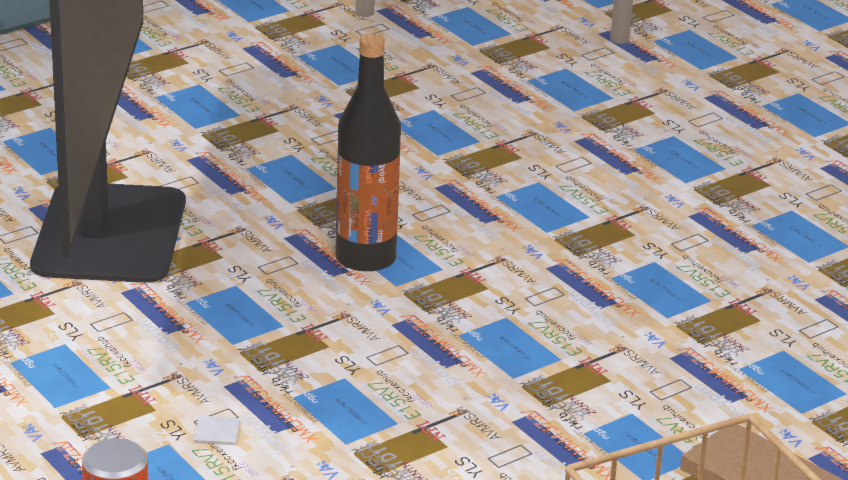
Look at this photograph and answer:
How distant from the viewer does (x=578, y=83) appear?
11.283 feet

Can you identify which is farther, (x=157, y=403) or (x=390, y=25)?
(x=390, y=25)

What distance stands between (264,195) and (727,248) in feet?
1.963

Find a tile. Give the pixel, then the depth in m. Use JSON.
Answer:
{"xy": [217, 430], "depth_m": 2.693}

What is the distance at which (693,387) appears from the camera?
2805mm

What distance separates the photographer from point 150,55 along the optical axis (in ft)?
11.364

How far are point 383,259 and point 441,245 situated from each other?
9.5 centimetres

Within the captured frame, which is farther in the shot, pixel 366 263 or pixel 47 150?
pixel 47 150

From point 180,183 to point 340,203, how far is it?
292 millimetres

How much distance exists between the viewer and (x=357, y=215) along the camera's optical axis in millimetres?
2953

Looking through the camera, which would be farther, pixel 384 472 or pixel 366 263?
pixel 366 263

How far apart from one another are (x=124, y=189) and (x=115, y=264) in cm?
18.1

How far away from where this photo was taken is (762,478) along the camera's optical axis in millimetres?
2627

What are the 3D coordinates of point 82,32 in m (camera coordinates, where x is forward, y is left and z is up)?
(2.722, 0.383, 0.233)

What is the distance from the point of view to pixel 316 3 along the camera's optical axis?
3.627 meters

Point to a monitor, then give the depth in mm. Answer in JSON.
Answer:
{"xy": [85, 109], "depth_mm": 2772}

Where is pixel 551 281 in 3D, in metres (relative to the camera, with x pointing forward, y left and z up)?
(2.989, -0.157, -0.051)

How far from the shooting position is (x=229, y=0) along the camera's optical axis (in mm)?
3625

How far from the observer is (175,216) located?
306.9cm
